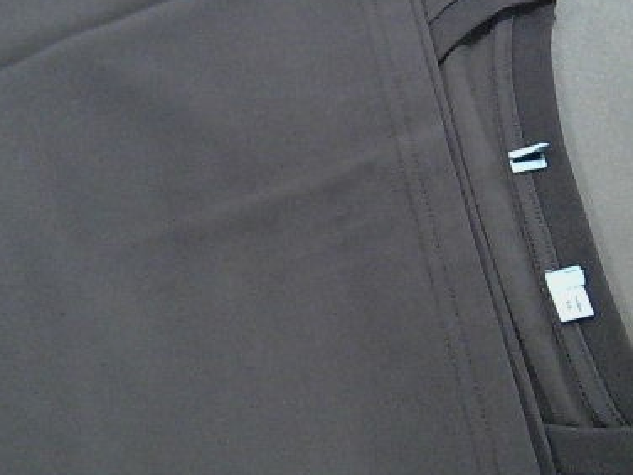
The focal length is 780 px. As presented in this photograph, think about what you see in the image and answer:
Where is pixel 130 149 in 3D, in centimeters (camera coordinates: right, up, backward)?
(-8.5, 4.0, -36.0)

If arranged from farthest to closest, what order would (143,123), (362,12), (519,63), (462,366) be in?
(143,123) → (362,12) → (519,63) → (462,366)

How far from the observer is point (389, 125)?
32.1cm

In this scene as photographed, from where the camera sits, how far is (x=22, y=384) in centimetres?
35.0

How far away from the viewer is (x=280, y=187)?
331mm

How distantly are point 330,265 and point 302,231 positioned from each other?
20 millimetres

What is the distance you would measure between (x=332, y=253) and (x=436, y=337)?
5.5 centimetres

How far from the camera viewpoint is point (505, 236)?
295mm

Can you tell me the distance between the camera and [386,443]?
0.960ft

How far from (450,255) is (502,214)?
2.5cm

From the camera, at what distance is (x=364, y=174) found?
32.0cm

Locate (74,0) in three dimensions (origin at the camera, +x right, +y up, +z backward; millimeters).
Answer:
(-118, 116, -390)

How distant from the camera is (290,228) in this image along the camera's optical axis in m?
0.326

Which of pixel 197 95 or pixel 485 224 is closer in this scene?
pixel 485 224

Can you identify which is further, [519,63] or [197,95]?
[197,95]

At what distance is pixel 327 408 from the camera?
0.995 ft

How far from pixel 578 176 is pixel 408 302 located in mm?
81

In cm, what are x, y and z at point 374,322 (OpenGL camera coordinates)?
(2.3, -3.4, -30.5)

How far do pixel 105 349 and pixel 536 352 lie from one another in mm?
183

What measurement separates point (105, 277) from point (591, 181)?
210mm

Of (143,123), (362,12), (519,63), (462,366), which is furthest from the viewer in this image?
(143,123)

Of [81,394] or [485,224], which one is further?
[81,394]

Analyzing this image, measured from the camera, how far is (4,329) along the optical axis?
360 millimetres
